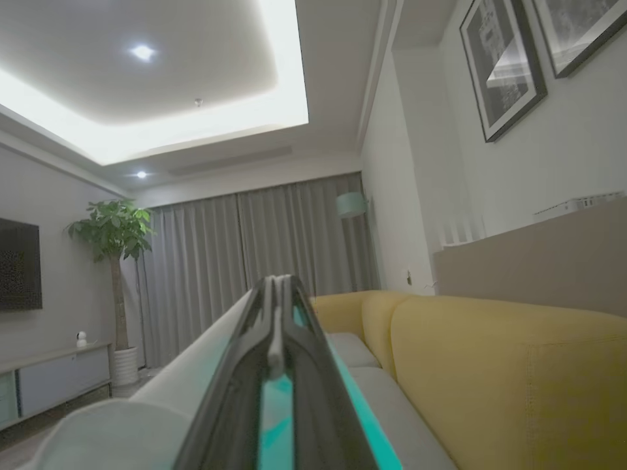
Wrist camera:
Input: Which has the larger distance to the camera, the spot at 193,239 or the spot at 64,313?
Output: the spot at 193,239
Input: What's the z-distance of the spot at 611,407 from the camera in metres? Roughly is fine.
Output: 0.5 m
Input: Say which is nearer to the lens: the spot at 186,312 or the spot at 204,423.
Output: the spot at 204,423
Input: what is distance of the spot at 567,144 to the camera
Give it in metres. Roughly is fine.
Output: 1.2 m
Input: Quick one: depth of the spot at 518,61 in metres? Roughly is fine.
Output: 1.3 m
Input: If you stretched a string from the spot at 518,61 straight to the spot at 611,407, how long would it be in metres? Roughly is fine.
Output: 1.3 m
